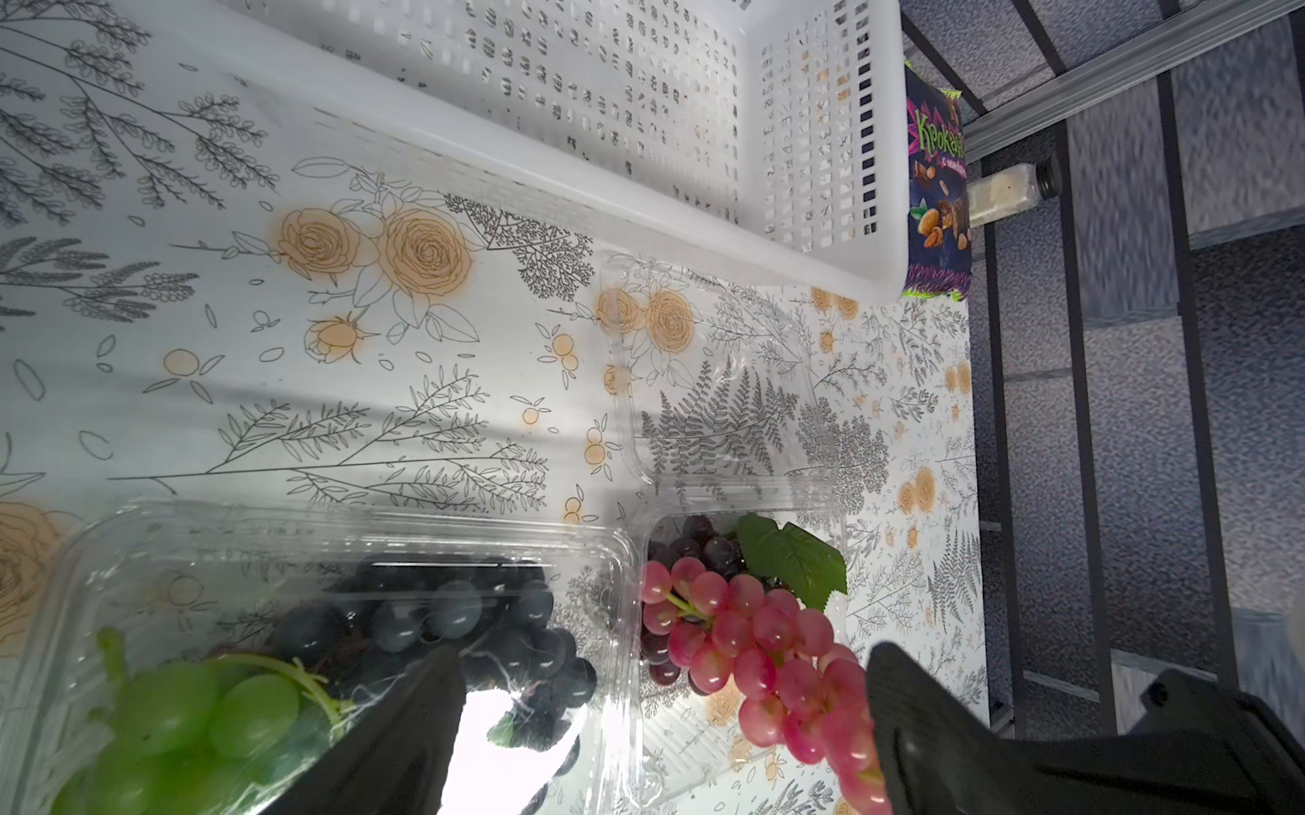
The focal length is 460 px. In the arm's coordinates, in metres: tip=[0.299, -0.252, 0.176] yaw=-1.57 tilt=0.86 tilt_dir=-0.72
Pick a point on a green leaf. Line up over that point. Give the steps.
Green leaf: pixel (786, 553)
Where the gripper would land: (486, 572)
Offset right in the picture ≈ 0.169 m
Offset up in the picture ≈ -0.007 m (measured parallel to the ground, though from here the point appears above the landing spot)
Picture right, in the arm's axes = (cos(yaw), sin(yaw)) = (cos(-1.57), sin(-1.57)) = (0.001, -1.000)
Picture up, in the arm's axes = (-sin(yaw), cos(yaw)) = (1.000, 0.001)
Move = offset right * picture right + offset up * picture up = 0.169 * (0.001, -1.000) + (-0.007) * (1.000, 0.001) = (-0.007, -0.169) m
Goal = tip + move = (0.299, -0.252) + (-0.007, -0.169) = (0.292, -0.421) m
Length of the move = sqrt((-0.007)^2 + (-0.169)^2) = 0.169 m
Lined up before the move (within 0.02 m)? 0.169 >= 0.02, so no
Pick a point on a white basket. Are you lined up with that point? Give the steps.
White basket: pixel (736, 106)
Where the gripper would land: (486, 572)
Offset right in the picture ≈ 0.180 m
Offset up in the picture ≈ 0.297 m
Picture right, in the arm's axes = (cos(yaw), sin(yaw)) = (cos(-1.57), sin(-1.57)) = (0.001, -1.000)
Picture up, in the arm's axes = (-sin(yaw), cos(yaw)) = (1.000, 0.001)
Move = offset right * picture right + offset up * picture up = 0.180 * (0.001, -1.000) + 0.297 * (1.000, 0.001) = (0.297, -0.180) m
Goal = tip + move = (0.299, -0.252) + (0.297, -0.180) = (0.596, -0.432) m
Length of the move = sqrt(0.297^2 + (-0.180)^2) = 0.347 m
Lined up (within 0.02 m)? 0.347 >= 0.02, so no
